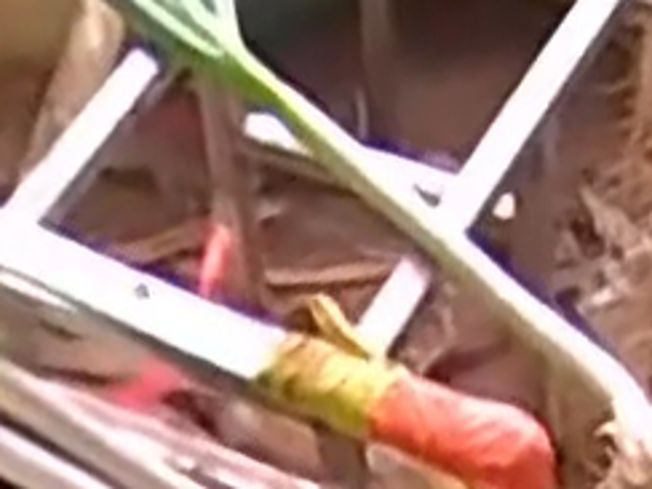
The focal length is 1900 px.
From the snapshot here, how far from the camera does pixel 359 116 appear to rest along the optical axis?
1184mm

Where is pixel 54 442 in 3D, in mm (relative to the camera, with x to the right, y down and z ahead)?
(-125, 92, 898)

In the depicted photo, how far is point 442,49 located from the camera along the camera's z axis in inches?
47.19

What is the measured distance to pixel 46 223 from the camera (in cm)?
89.1

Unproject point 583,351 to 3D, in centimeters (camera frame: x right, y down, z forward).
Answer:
(10.8, 4.5, 79.3)

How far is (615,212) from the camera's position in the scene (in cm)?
108.0

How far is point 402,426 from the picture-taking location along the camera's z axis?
78.7 cm

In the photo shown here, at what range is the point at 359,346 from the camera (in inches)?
31.98

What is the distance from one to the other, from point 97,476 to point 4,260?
0.111m

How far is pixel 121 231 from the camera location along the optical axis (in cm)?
122.4

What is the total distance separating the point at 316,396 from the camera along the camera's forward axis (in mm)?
807

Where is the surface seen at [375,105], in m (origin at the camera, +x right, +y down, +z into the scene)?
(0.031, -0.088, 1.201)

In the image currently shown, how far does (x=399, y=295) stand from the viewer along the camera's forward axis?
0.850 m
